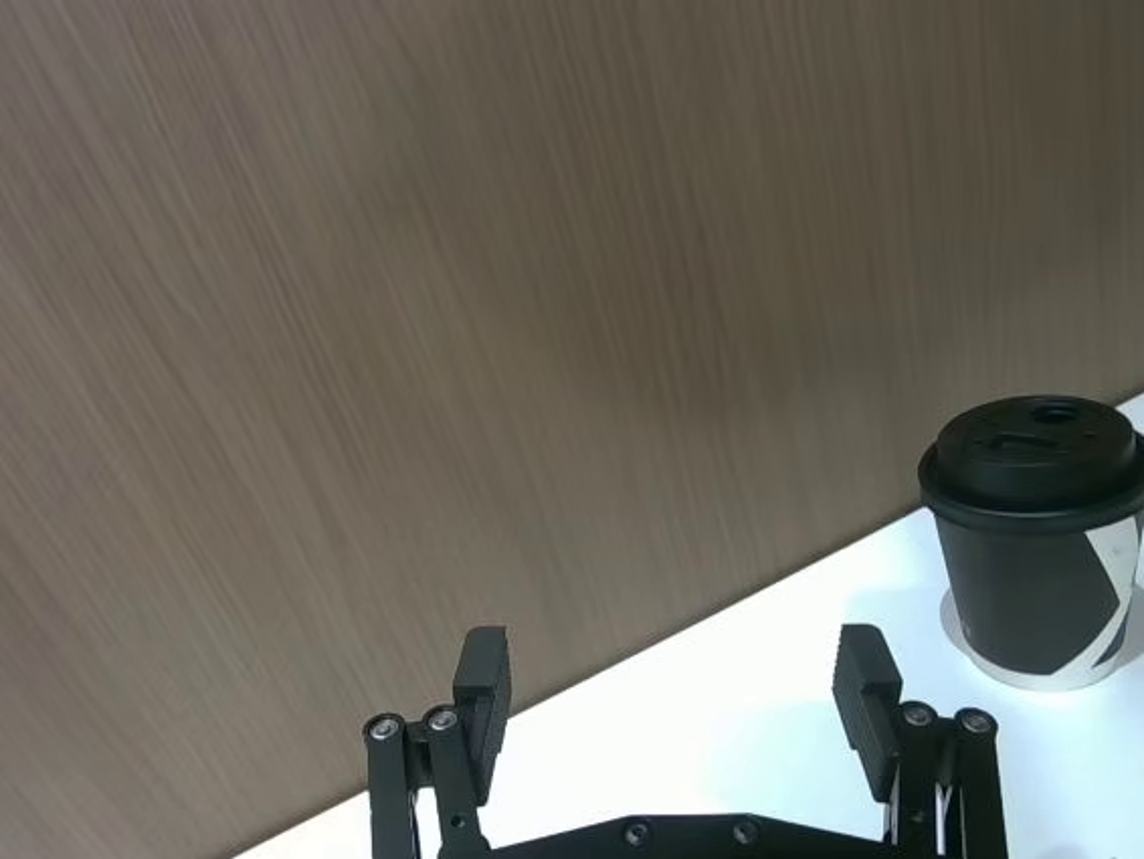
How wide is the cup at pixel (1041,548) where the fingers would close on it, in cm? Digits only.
8.2
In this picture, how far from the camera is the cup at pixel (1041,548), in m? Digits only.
0.295
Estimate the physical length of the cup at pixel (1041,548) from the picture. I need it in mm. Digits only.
122
